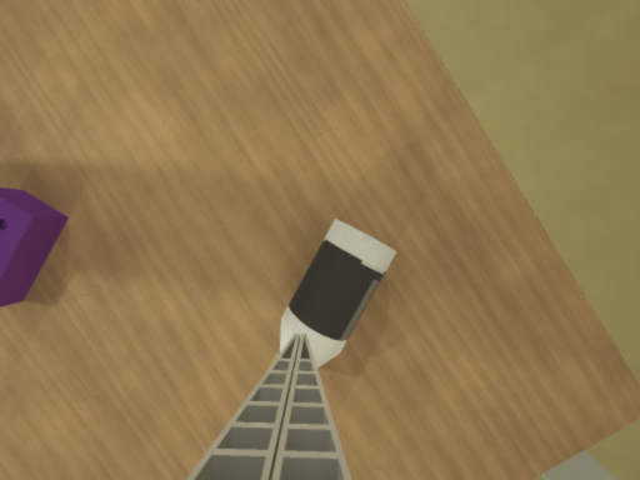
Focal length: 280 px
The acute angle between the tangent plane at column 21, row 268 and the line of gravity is 0 degrees.
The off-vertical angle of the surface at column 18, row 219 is 90 degrees.
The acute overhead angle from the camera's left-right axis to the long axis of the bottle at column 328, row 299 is 62 degrees.
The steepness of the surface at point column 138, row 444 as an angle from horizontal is 0 degrees.
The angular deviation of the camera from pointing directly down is 3 degrees.
